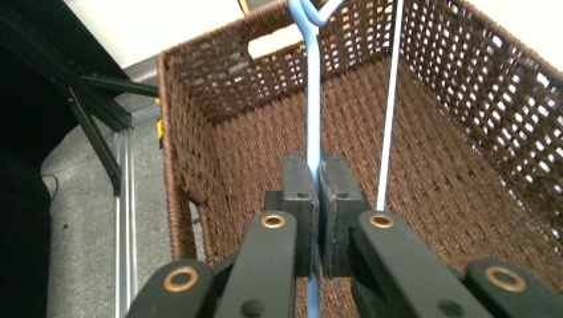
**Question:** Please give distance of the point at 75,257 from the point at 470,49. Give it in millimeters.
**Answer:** 1200mm

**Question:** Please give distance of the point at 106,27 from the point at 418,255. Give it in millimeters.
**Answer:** 1390mm

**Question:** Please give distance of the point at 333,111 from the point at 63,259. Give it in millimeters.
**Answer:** 1096mm

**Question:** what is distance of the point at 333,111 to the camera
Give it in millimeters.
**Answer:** 345mm

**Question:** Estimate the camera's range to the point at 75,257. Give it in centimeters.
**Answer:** 96.5cm

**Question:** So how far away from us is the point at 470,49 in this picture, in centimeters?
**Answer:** 23.9cm

